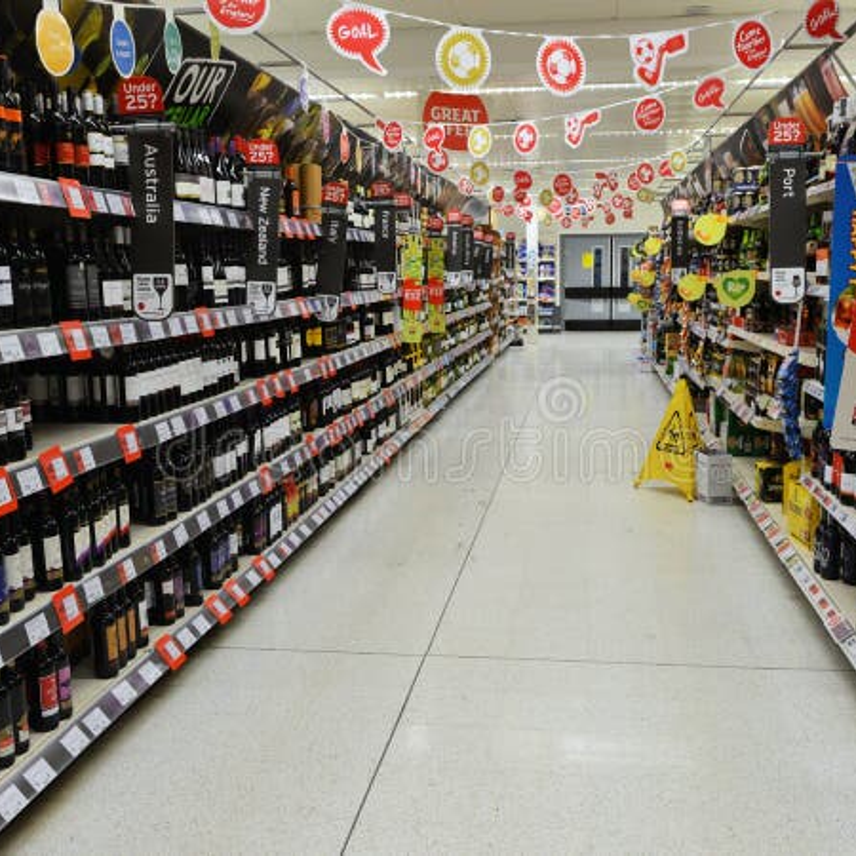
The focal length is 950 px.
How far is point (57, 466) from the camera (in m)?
2.822
